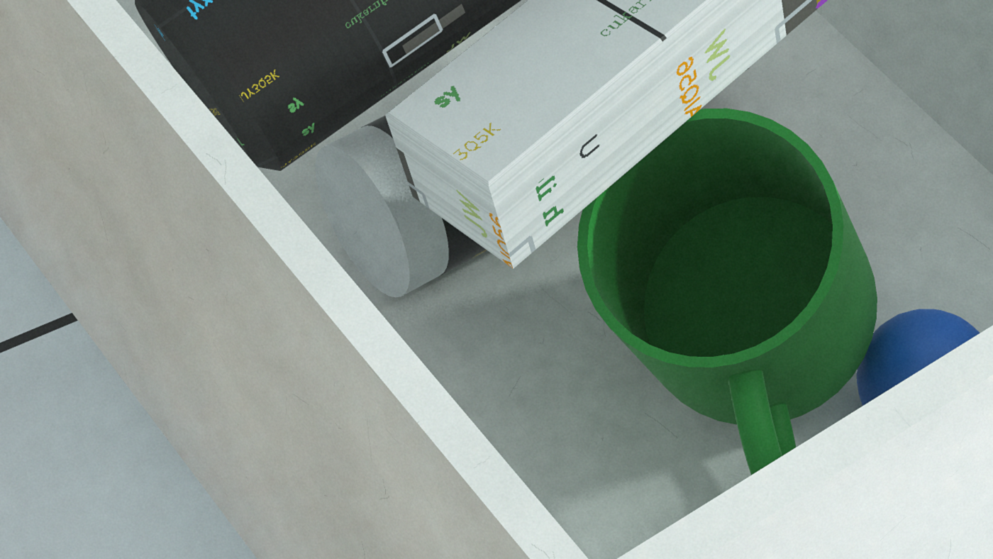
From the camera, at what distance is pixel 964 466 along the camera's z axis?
577 millimetres

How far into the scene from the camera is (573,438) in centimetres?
72.7

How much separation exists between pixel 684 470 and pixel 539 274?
87 millimetres

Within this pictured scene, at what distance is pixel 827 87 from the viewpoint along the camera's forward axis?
82.2cm

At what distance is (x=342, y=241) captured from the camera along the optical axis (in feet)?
2.506

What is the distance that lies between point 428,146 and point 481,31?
210 millimetres

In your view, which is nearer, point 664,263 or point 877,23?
point 664,263

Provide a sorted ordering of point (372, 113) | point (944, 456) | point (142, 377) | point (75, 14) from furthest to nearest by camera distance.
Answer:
1. point (372, 113)
2. point (142, 377)
3. point (75, 14)
4. point (944, 456)

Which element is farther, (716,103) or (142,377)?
(716,103)

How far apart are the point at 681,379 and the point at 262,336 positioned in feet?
0.445

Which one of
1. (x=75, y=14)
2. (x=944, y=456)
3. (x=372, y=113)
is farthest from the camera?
(x=372, y=113)

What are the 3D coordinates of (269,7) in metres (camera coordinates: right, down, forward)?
(-0.061, -0.073, 0.627)

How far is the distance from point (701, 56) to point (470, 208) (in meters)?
0.080

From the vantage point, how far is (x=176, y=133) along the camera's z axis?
1.890ft

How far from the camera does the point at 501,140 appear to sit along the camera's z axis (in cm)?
62.3

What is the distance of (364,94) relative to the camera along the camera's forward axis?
649 millimetres

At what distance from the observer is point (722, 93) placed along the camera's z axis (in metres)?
0.818

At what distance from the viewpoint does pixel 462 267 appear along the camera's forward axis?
76.6 cm

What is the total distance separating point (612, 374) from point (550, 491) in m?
0.049

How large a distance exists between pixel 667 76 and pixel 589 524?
0.480ft

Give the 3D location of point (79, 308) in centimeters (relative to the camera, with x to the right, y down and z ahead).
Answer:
(-13.3, 0.9, 74.1)

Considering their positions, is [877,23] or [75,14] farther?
[877,23]

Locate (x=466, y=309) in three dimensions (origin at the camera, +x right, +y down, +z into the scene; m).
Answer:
(-0.010, 0.010, 0.755)
